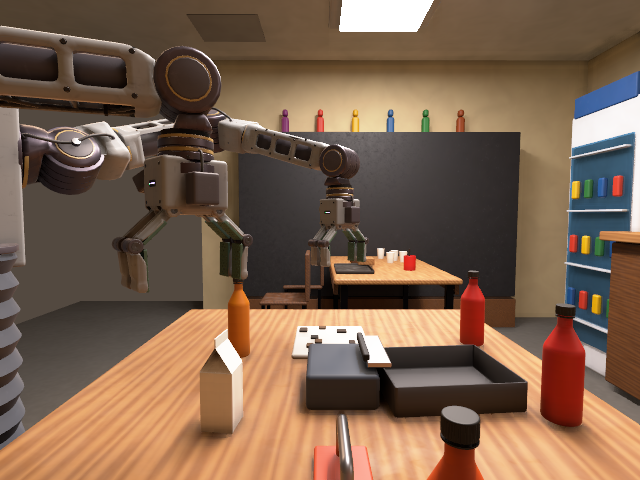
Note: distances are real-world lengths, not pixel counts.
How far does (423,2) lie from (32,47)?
3186 millimetres

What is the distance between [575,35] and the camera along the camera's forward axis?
3.58 metres

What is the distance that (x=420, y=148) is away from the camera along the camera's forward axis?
384.4 centimetres

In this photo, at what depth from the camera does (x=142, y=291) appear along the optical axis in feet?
1.31

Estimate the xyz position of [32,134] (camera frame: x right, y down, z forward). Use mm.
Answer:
(-519, -190, 687)

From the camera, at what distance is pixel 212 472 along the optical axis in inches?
18.54

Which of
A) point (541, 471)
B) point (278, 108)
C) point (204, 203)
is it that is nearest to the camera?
point (204, 203)

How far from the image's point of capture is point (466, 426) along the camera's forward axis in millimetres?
252

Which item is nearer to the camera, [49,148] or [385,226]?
[49,148]

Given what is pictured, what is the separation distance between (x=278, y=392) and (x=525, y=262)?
434.5 centimetres

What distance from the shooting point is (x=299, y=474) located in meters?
0.47

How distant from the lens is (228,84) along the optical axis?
4.17 meters

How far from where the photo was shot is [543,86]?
4.18m

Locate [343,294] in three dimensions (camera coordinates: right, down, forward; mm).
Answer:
(159, 370, 2582)

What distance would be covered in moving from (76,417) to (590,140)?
3.45 meters

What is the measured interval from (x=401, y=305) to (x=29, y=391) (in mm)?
3120

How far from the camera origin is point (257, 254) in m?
3.91

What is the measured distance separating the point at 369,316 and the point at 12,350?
0.87 metres

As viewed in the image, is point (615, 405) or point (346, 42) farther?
point (346, 42)

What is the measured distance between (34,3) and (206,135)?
3.81 meters

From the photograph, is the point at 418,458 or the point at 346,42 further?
the point at 346,42

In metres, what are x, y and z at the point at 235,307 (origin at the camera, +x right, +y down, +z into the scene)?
(-0.185, 0.148, 0.834)

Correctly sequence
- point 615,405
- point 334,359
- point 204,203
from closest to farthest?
point 204,203, point 334,359, point 615,405
